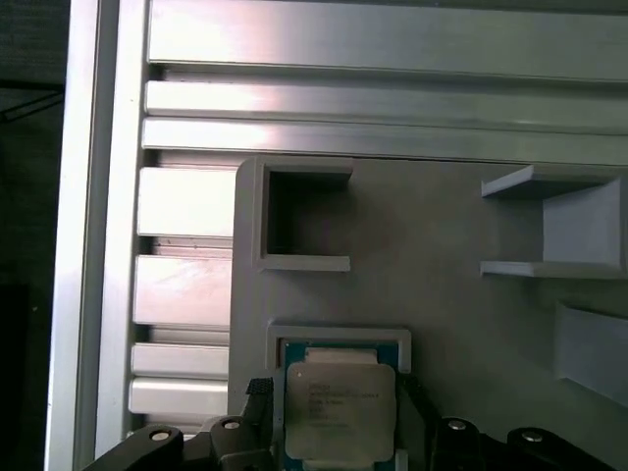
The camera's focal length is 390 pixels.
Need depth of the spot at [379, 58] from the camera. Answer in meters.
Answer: approx. 0.178 meters
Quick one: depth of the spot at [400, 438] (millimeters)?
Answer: approx. 152 millimeters
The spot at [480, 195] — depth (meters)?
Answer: approx. 0.170 meters
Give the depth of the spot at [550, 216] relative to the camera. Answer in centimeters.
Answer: approx. 16.3 centimeters
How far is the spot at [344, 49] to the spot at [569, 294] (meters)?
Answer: approx. 0.148 meters
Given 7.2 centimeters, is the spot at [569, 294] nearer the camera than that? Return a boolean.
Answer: false
